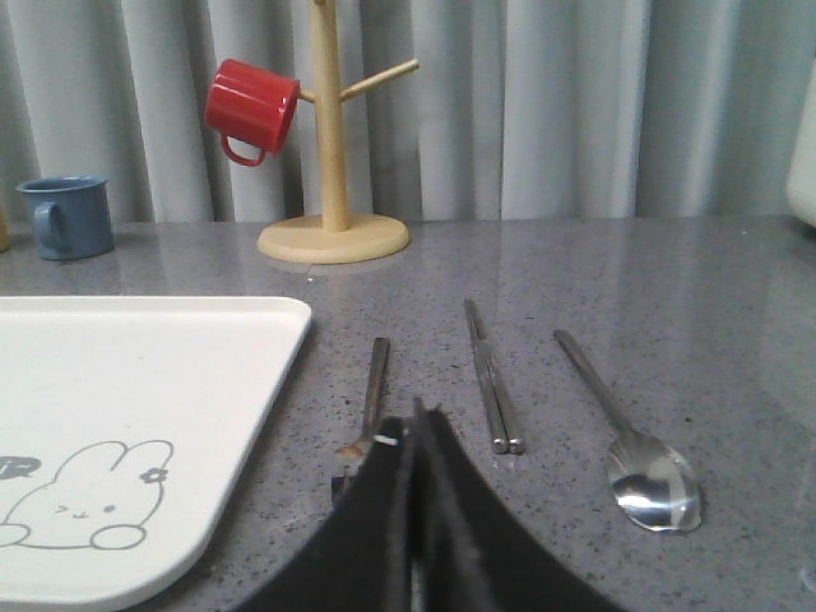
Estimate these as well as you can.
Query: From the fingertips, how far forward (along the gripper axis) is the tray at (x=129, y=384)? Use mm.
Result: roughly 217 millimeters
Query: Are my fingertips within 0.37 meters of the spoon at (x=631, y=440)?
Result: yes
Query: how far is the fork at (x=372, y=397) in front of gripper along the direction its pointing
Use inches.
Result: roughly 7.7 inches
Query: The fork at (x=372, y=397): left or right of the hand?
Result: left
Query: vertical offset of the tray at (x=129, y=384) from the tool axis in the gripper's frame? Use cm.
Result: down: 10.4 centimeters
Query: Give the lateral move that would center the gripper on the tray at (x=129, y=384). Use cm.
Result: left: 16.0 centimeters
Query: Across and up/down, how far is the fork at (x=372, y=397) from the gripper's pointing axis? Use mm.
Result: left: 21 millimeters and down: 99 millimeters
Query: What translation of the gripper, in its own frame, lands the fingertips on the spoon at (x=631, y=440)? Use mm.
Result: right: 100 millimeters, down: 95 millimeters and forward: 150 millimeters
